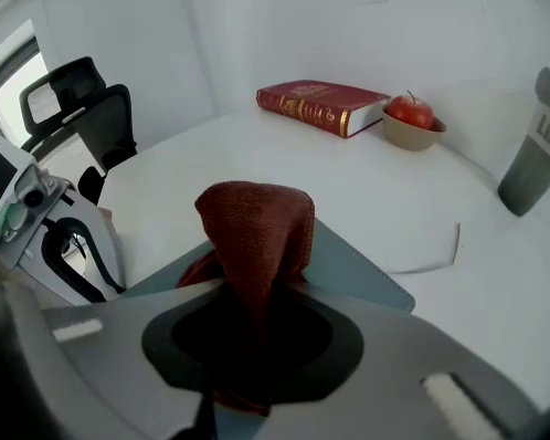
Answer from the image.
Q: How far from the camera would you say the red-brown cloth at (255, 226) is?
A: ~9.8 cm
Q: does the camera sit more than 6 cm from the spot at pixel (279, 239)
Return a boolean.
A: True
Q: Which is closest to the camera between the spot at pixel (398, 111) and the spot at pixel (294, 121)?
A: The spot at pixel (398, 111)
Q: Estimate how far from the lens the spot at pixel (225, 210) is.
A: ~10.0 cm
